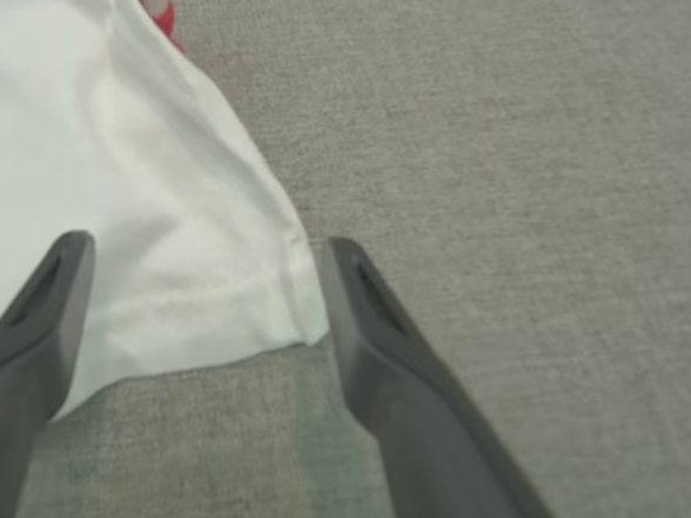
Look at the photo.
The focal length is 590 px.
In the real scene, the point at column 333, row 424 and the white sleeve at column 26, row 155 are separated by 8.6 cm, point to point.
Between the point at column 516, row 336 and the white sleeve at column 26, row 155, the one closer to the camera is the white sleeve at column 26, row 155.
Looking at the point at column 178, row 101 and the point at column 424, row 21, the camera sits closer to the point at column 178, row 101.
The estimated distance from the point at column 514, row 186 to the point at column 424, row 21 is 6.5 cm.
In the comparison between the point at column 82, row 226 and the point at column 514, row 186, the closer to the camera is the point at column 82, row 226.
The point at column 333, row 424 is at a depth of 12.4 cm.
